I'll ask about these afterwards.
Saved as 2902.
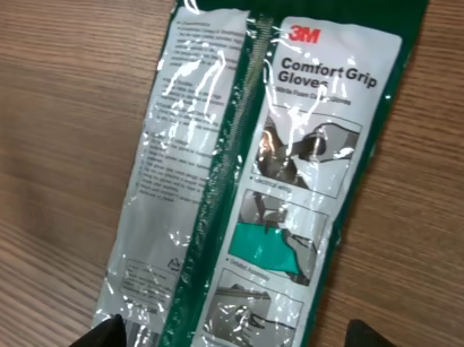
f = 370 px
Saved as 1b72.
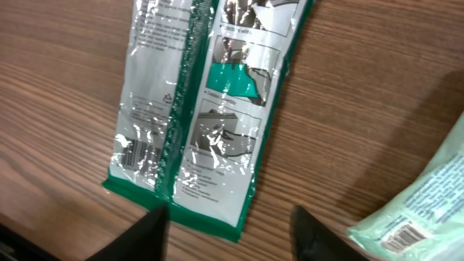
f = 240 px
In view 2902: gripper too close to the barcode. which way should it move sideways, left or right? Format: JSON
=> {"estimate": "right"}
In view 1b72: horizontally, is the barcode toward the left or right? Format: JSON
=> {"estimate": "right"}
